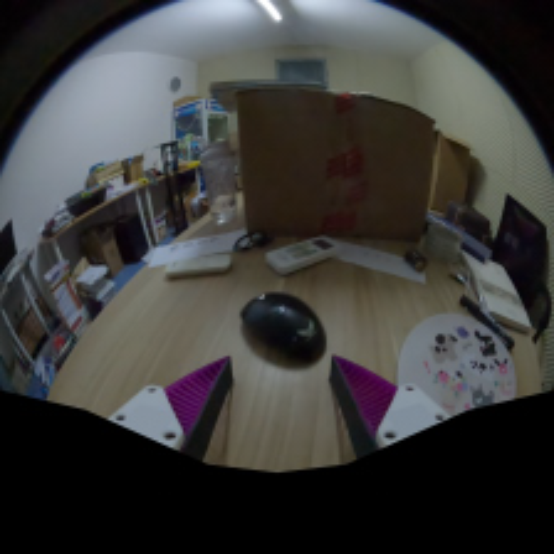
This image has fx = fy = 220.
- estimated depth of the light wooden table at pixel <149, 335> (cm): 23.6
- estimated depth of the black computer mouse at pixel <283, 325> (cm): 21.5
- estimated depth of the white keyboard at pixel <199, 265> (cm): 34.9
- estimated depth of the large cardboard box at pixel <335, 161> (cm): 35.6
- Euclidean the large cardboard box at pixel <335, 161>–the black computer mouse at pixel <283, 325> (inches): 12.4
